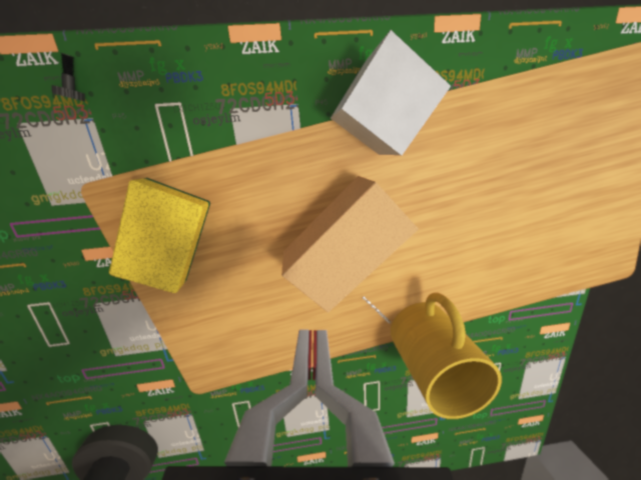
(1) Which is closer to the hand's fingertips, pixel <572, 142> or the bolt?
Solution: the bolt
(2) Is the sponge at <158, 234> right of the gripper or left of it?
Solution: left
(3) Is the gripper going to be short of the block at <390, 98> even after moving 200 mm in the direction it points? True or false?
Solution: false
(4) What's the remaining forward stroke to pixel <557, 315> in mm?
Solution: ~144 mm
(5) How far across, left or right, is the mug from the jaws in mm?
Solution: 117 mm to the right
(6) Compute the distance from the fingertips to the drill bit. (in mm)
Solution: ~208 mm
